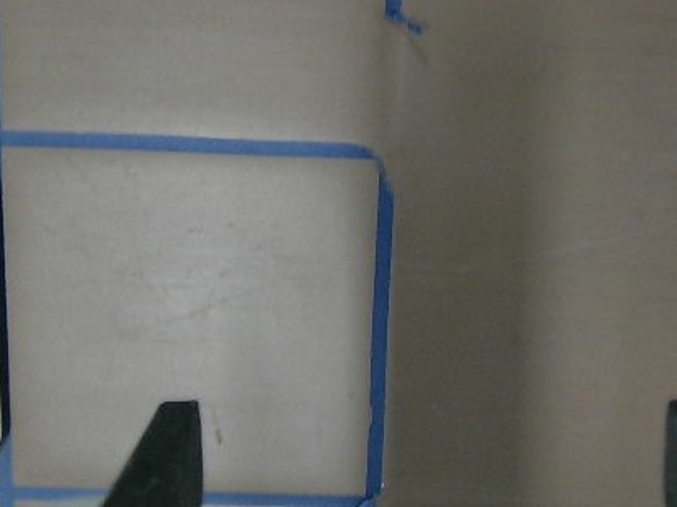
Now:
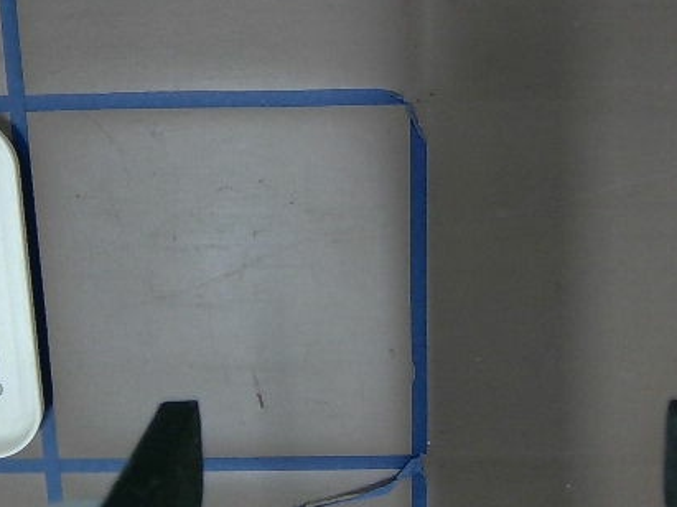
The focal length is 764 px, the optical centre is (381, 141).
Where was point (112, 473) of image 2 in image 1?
[66, 503]
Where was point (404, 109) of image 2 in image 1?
[373, 164]
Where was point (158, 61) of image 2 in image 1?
[137, 104]
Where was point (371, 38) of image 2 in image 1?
[345, 94]
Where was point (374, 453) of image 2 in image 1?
[328, 493]
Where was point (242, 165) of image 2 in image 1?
[213, 209]
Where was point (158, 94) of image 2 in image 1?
[135, 136]
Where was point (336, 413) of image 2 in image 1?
[291, 453]
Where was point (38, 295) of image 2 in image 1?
[3, 325]
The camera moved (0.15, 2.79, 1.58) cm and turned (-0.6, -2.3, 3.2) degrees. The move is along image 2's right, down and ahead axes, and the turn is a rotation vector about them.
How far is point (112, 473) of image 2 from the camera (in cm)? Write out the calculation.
In image 1: (66, 503)
Lens distortion: small
Without the rotation = (66, 503) rotated by (0.6, 2.3, -3.2) degrees = (123, 504)
Disparity in y = 504 - 473 = 31 px
Pixels from centre = 504 - 141 = 363 px
Depth = (focal length * move down - pixels from centre * move ahead) / disparity = (764 * 2.79 - 363 * 1.58) / 31 = (2131.56 - 573.54) / 31 = 1558.02 / 31 = 50.3 cm
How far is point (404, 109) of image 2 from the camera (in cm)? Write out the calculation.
In image 1: (373, 164)
Lens distortion: small
Without the rotation = (373, 164) rotated by (0.6, 2.3, -3.2) degrees = (405, 156)
Disparity in y = 156 - 109 = 47 px
Pixels from centre = 156 - 141 = 15 px
Depth = (focal length * move down - pixels from centre * move ahead) / disparity = (764 * 2.79 - 15 * 1.58) / 47 = (2131.56 - 23.7) / 47 = 2107.86 / 47 = 44.8 cm
